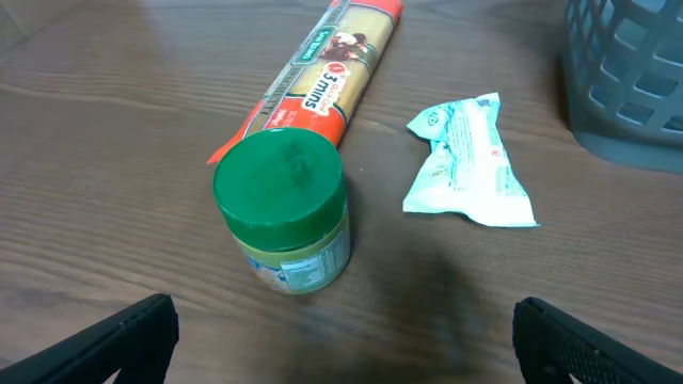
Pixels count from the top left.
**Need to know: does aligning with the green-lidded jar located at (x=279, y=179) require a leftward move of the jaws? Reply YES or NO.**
YES

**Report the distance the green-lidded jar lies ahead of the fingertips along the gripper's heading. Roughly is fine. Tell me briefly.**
Approx. 8 centimeters.

